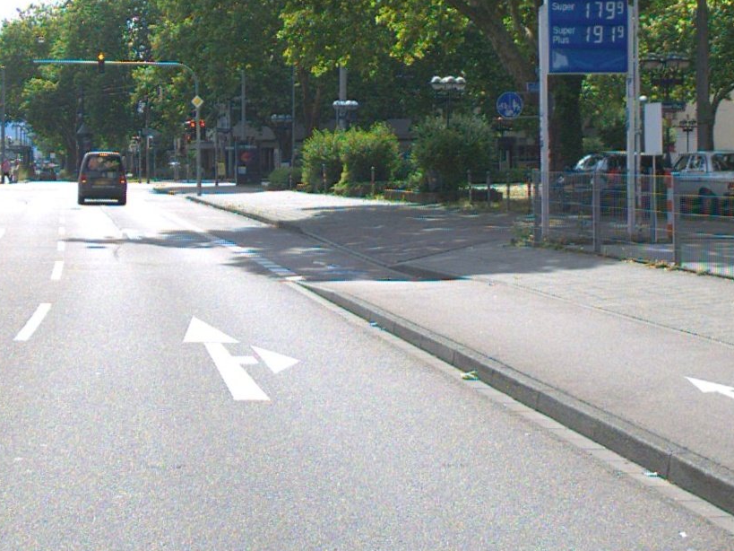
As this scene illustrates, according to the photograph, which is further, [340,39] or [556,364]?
[340,39]

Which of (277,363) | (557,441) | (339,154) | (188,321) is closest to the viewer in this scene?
(557,441)

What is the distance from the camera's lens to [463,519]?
6542mm

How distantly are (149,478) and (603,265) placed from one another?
36.6 feet

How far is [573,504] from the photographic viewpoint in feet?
22.2

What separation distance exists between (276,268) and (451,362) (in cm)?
914

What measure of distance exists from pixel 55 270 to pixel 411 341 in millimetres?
8226

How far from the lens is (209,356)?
11335mm

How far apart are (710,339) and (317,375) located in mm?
2997

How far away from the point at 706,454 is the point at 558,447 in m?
1.03

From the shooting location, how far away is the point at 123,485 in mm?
6850

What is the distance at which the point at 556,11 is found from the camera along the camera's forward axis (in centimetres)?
2226

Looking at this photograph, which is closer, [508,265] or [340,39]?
[508,265]

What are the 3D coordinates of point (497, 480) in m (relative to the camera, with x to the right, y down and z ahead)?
(0.63, 0.95, 7.20)

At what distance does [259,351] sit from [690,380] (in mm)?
3611

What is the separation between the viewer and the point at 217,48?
75413mm

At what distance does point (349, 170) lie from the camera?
53.7 metres

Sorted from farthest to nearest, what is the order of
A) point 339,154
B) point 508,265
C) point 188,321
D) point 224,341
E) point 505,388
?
point 339,154
point 508,265
point 188,321
point 224,341
point 505,388

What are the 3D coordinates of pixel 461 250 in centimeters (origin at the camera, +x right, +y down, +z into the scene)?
(145, -37, 2231)

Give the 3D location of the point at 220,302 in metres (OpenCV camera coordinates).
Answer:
(-1.58, 0.28, 15.60)

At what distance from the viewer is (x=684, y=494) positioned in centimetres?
717

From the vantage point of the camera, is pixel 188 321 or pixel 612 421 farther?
pixel 188 321

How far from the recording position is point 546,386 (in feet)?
31.2
